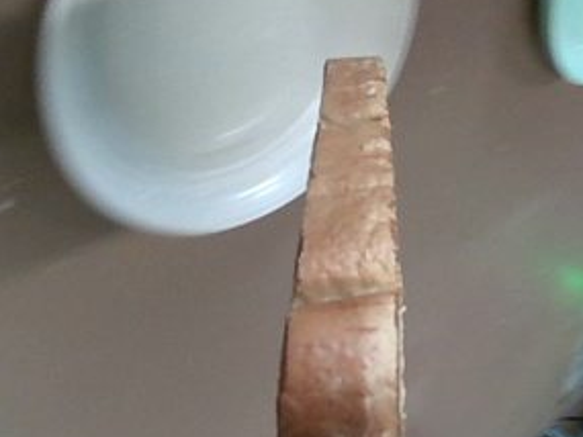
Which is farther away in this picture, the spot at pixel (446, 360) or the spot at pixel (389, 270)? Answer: the spot at pixel (446, 360)
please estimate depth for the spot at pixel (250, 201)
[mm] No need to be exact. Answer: approx. 429 millimeters
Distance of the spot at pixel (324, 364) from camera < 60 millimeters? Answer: no
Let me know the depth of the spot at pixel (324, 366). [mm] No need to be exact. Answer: approx. 120 millimeters
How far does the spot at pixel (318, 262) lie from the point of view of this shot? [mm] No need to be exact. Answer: approx. 135 millimeters
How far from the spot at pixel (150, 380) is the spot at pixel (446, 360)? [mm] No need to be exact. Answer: approx. 342 millimeters
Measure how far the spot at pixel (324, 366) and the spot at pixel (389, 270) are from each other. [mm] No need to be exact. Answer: approx. 21 millimeters
